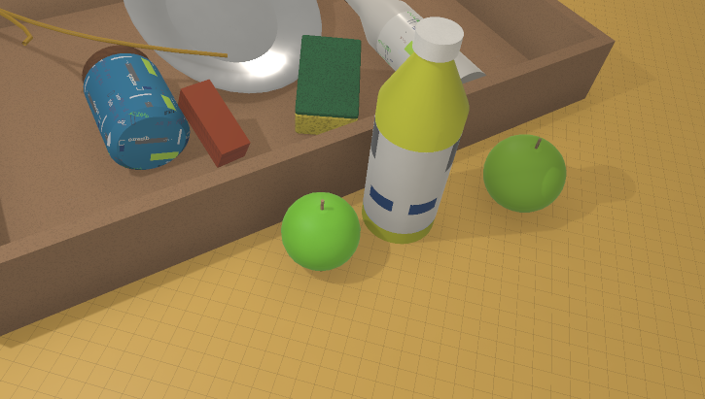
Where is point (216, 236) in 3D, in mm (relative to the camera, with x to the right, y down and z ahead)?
(-109, 30, 429)

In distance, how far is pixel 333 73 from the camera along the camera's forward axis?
0.510 meters

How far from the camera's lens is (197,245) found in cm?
42.5

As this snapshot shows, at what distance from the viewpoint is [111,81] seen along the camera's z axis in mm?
454

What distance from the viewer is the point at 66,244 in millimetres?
351

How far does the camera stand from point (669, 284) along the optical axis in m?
0.451

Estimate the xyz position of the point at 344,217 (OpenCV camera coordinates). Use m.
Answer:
(-0.006, 0.014, 0.403)

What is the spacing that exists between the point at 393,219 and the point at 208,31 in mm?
291

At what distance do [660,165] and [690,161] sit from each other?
3.5 cm

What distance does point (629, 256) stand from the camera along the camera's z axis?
0.467 metres

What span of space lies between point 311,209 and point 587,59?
13.17 inches

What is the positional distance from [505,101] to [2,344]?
460mm

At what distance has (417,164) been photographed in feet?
1.246

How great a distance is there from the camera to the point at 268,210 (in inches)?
17.35

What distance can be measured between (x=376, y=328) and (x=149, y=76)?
0.291 metres

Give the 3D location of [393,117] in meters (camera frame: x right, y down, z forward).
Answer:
(0.027, -0.055, 0.360)

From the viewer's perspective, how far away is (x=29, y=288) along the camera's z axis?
363 mm

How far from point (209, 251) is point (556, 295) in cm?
28.4
